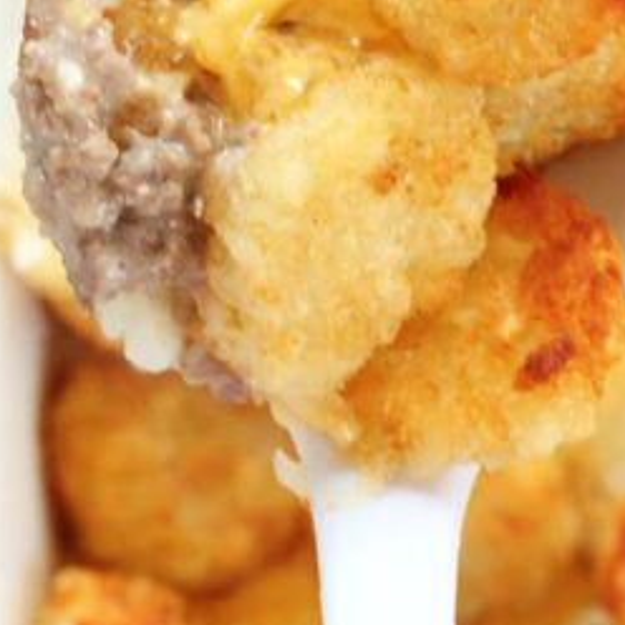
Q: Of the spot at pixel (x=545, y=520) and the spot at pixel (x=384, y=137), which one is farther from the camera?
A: The spot at pixel (x=545, y=520).
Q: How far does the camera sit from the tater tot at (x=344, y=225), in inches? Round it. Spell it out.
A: Sixteen inches.
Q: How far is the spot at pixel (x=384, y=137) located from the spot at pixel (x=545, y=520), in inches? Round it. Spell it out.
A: Five inches.
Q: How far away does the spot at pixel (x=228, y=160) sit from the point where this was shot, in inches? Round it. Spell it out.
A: Seventeen inches.
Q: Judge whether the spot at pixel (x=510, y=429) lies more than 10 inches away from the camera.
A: Yes.
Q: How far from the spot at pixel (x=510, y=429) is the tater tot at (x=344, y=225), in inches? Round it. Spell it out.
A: One inch.
